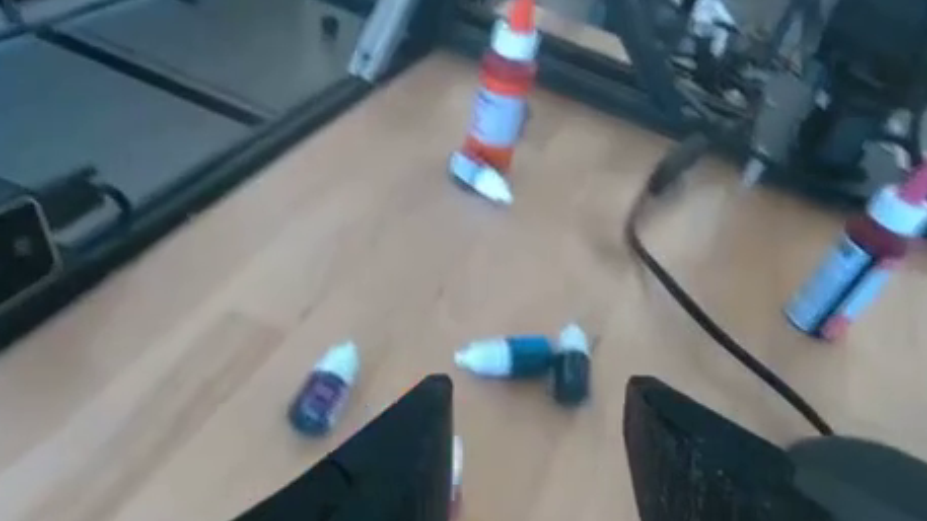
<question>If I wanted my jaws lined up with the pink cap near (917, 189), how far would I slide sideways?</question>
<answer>21.9 centimetres to the right</answer>
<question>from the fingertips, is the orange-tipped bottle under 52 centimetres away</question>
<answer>yes</answer>
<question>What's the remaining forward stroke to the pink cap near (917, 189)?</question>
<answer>24.9 centimetres</answer>
